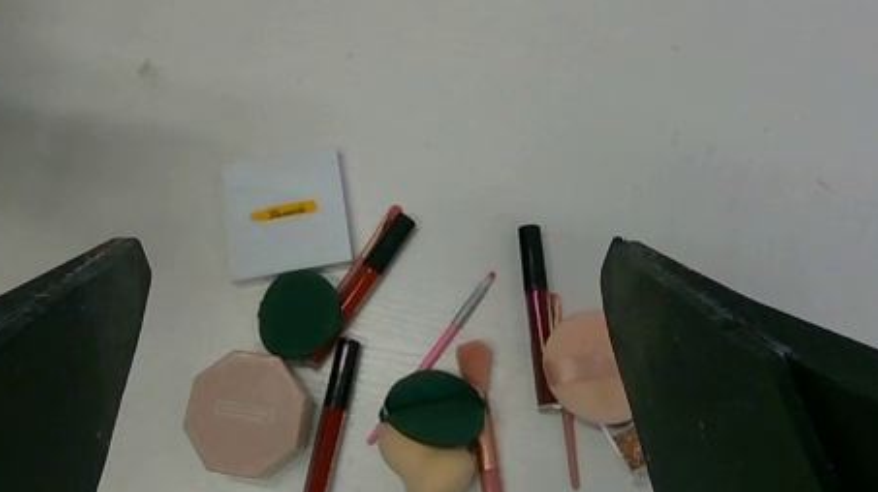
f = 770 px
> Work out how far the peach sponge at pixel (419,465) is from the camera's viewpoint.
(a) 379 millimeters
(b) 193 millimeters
(a) 379 millimeters
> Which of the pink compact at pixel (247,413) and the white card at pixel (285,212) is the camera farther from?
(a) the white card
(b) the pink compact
(a) the white card
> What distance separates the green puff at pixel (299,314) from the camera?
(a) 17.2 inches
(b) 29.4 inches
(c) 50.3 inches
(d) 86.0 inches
(a) 17.2 inches
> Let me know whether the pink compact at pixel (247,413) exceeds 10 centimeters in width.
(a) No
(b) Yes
(a) No
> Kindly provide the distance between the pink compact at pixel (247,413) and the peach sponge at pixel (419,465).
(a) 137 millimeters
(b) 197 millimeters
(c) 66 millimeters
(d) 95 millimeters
(d) 95 millimeters
